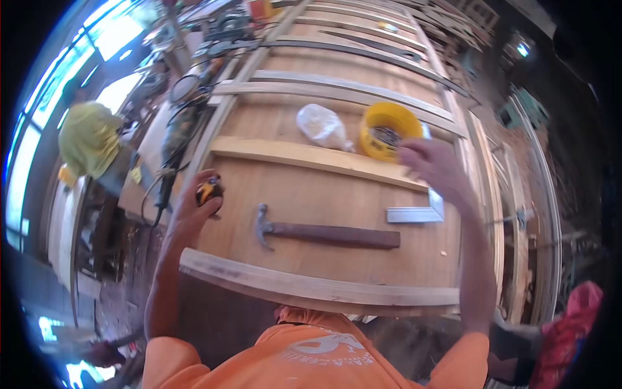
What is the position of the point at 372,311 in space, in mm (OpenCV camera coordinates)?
(143, 243, 404)

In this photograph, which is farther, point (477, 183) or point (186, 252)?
point (477, 183)

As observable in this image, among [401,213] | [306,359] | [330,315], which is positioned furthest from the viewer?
[330,315]

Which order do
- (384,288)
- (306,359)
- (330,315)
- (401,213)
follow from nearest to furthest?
(306,359)
(384,288)
(401,213)
(330,315)

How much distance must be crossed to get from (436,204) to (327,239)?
0.296m

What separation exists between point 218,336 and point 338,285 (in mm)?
1694

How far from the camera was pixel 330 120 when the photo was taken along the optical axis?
46.1 centimetres

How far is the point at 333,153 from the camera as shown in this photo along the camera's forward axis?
0.466 m

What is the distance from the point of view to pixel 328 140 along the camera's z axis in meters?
0.466

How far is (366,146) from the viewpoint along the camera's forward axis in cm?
46.4

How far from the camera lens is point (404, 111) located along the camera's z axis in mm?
447

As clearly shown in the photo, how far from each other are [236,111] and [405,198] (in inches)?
22.09

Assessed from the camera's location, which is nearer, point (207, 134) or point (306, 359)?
point (306, 359)

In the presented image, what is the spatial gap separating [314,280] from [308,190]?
20.3 centimetres

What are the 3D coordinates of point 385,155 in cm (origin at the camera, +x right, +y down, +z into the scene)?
(17.9, -12.2, 44.2)

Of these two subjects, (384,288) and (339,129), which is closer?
(384,288)

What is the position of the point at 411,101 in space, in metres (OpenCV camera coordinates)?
(0.326, -0.344, 0.525)

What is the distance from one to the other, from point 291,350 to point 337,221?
292 millimetres

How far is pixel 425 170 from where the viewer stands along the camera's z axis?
27.0 centimetres

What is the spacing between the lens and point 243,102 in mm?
555

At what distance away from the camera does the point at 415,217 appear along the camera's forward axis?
0.450 metres

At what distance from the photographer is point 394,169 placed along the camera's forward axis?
47.2 centimetres

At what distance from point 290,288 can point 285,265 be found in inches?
2.58
